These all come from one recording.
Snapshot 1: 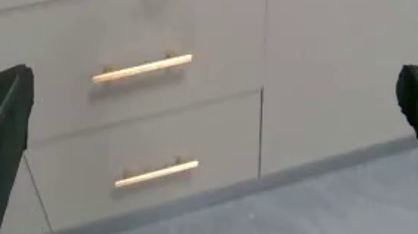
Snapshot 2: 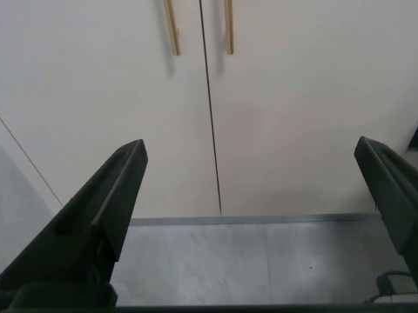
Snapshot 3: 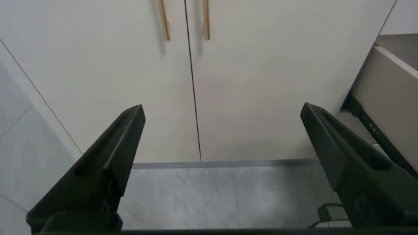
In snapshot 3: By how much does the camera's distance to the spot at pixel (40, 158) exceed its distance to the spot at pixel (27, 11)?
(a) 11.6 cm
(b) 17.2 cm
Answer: b
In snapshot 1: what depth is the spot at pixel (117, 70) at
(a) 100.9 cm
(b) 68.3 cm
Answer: b
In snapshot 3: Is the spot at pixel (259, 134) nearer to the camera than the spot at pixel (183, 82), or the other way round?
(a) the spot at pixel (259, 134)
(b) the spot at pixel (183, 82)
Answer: b
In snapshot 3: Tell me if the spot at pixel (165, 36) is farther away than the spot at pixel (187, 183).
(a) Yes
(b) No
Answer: b
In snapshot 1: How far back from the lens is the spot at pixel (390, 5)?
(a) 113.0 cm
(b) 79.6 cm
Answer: b
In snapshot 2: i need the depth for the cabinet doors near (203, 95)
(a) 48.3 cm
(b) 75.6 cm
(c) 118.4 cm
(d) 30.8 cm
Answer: a
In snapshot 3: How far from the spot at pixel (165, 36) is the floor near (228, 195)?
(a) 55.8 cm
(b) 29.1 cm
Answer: a
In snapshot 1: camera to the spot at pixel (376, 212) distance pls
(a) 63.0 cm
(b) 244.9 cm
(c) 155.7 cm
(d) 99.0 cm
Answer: d
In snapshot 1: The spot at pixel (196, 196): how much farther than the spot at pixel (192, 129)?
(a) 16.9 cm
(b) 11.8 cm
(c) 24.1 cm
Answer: a
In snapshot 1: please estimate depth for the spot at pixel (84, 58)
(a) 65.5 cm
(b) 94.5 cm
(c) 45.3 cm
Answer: a
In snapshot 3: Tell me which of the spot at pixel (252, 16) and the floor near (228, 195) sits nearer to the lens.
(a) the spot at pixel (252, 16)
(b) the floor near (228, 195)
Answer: a
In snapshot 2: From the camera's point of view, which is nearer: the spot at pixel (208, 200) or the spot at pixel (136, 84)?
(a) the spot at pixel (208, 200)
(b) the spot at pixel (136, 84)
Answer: b
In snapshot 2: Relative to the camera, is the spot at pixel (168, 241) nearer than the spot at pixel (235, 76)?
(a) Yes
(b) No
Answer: b
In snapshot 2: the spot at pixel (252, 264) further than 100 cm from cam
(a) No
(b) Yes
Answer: a
